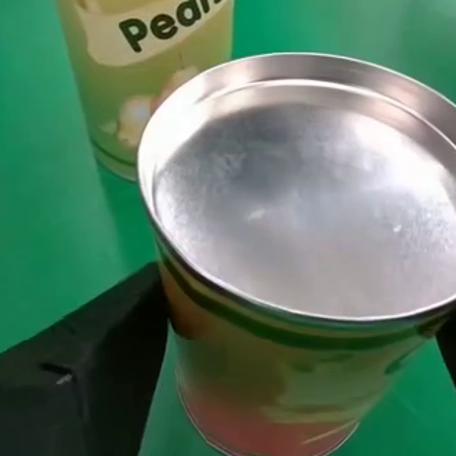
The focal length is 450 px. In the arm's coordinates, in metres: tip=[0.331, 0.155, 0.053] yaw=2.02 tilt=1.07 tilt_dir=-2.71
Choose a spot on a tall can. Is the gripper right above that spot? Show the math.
Tall can: at (325, 252)
Where the gripper would land: (313, 288)
Error right in the image ≈ 0.000 m
Error up in the image ≈ -0.008 m (as if seen from straight overhead; perspective puts the point's pixel above the landing spot)
Image right, in the arm's axes = (cos(yaw), sin(yaw)) = (cos(2.02), sin(2.02)) = (-0.434, 0.901)
Image up, in the arm's axes = (-sin(yaw), cos(yaw)) = (-0.901, -0.434)
Move = error right · image right + error up · image up = 0.000 · (-0.434, 0.901) + (-0.008) · (-0.901, -0.434) = (0.007, 0.003) m
Goal = tip + move = (0.331, 0.155) + (0.007, 0.003) = (0.338, 0.158) m
Length of the move = √(0.007² + 0.003²) = 0.008 m
Lined up (within 0.02 m)? 0.008 < 0.02, so yes
